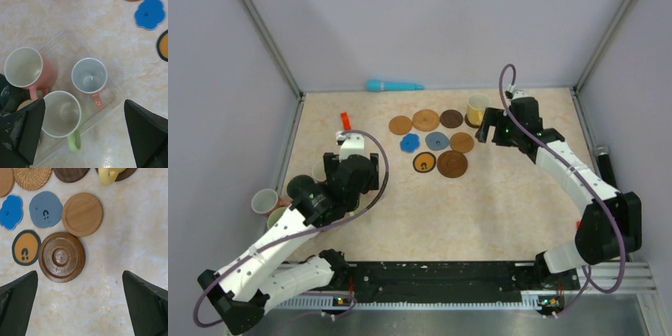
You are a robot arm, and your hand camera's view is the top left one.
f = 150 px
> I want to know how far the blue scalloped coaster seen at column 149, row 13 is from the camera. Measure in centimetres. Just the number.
37.8
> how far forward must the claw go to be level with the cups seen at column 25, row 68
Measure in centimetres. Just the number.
17.5
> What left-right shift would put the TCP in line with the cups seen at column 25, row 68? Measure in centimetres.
left by 13.7
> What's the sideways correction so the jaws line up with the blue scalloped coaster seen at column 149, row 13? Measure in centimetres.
right by 16.7
